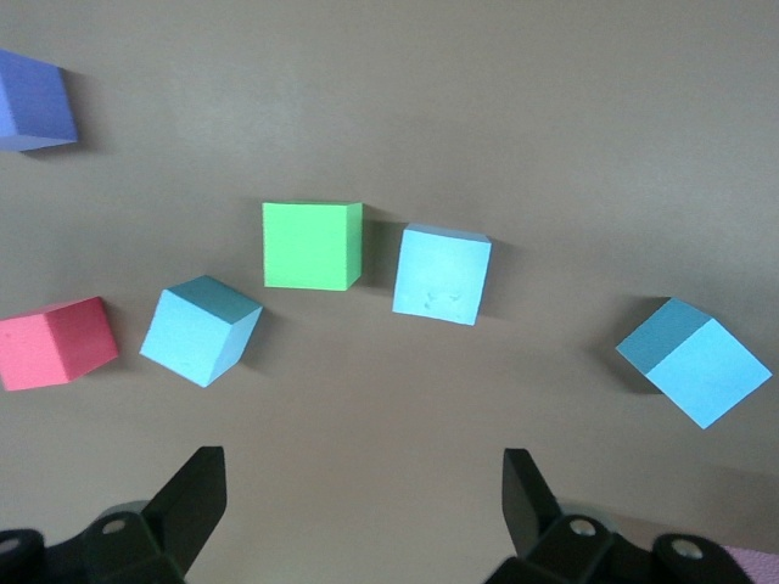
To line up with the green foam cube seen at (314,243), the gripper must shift left.
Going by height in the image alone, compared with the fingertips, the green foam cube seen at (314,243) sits higher.
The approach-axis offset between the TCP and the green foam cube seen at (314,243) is 6.9 in.
